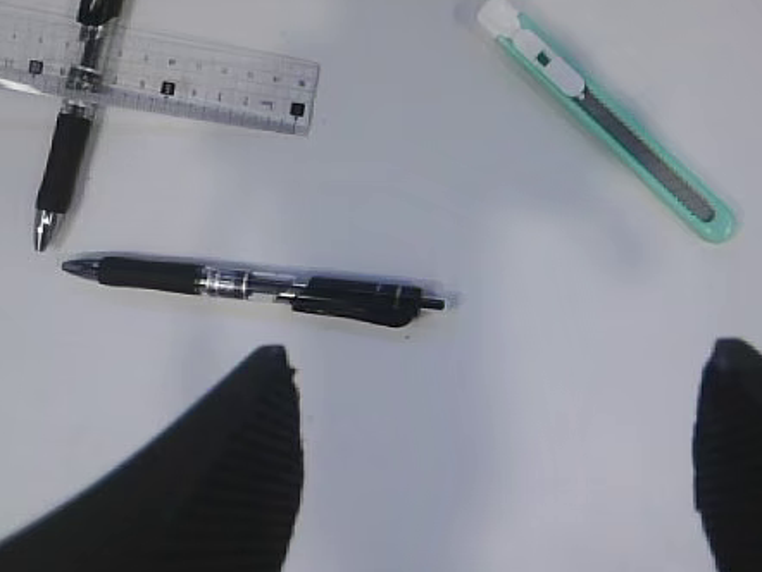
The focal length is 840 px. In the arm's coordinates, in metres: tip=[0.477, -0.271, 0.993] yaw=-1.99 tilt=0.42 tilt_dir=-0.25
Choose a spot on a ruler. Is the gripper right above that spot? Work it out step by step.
Ruler: at (4, 45)
Where the gripper would land: (521, 250)
Offset right in the picture ≈ -0.207 m
Offset up in the picture ≈ 0.083 m
Picture right, in the arm's axes = (cos(yaw), sin(yaw)) = (cos(-1.99), sin(-1.99)) = (-0.407, -0.913)
Picture up, in the arm's axes = (-sin(yaw), cos(yaw)) = (0.913, -0.407)
Move = offset right × picture right + offset up × picture up = -0.207 × (-0.407, -0.913) + 0.083 × (0.913, -0.407) = (0.160, 0.155) m
New position = tip + move = (0.477, -0.271) + (0.160, 0.155) = (0.637, -0.116) m
Length of the move = √(0.160² + 0.155²) = 0.223 m
Lined up (within 0.02 m)? 0.223 ≥ 0.02, so no
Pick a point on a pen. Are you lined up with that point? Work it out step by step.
Pen: at (383, 304)
Where the gripper would land: (521, 250)
Offset right in the picture ≈ -0.052 m
Offset up in the picture ≈ -0.019 m
Picture right, in the arm's axes = (cos(yaw), sin(yaw)) = (cos(-1.99), sin(-1.99)) = (-0.407, -0.913)
Picture up, in the arm's axes = (-sin(yaw), cos(yaw)) = (0.913, -0.407)
Move = offset right × picture right + offset up × picture up = -0.052 × (-0.407, -0.913) + (-0.019) × (0.913, -0.407) = (0.004, 0.055) m
New position = tip + move = (0.477, -0.271) + (0.004, 0.055) = (0.481, -0.216) m
Length of the move = √(0.004² + 0.055²) = 0.055 m
Lined up (within 0.02 m)? 0.055 ≥ 0.02, so no
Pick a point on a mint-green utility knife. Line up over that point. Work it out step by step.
Mint-green utility knife: at (518, 33)
Where the gripper would land: (521, 250)
Offset right in the picture ≈ -0.001 m
Offset up in the picture ≈ 0.083 m
Picture right, in the arm's axes = (cos(yaw), sin(yaw)) = (cos(-1.99), sin(-1.99)) = (-0.407, -0.913)
Picture up, in the arm's axes = (-sin(yaw), cos(yaw)) = (0.913, -0.407)
Move = offset right × picture right + offset up × picture up = -0.001 × (-0.407, -0.913) + 0.083 × (0.913, -0.407) = (0.076, -0.033) m
New position = tip + move = (0.477, -0.271) + (0.076, -0.033) = (0.553, -0.304) m
Length of the move = √(0.076² + (-0.033)²) = 0.083 m
Lined up already (within 0.02 m)? 0.083 ≥ 0.02, so no
